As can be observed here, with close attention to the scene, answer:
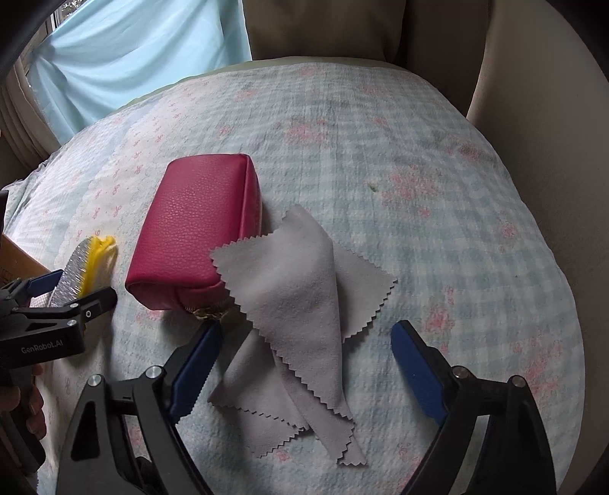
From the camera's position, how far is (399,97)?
0.234 meters

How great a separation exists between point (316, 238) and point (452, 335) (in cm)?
9.2

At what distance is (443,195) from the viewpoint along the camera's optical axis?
0.152 m

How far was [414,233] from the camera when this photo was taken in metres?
0.137

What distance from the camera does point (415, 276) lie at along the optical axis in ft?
0.407

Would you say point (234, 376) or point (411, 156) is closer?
point (234, 376)

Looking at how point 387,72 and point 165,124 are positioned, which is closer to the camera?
point 165,124

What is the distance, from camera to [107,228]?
6.87 inches

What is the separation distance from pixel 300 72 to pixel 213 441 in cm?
45.4

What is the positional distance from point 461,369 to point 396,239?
3.52 inches

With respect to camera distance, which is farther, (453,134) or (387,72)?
(387,72)

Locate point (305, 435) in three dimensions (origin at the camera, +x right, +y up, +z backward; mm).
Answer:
(0, -86, -91)

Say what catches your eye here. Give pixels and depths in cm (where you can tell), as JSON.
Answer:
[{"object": "pink pouch", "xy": [198, 228], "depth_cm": 10.4}, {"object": "light blue curtain", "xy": [133, 50]}]

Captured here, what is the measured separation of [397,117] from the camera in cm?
20.7

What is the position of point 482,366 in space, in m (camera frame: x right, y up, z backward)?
(0.100, -0.060, -0.093)

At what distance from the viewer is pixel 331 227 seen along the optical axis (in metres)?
0.144

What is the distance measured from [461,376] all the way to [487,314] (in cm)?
7.1

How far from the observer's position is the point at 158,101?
0.329m
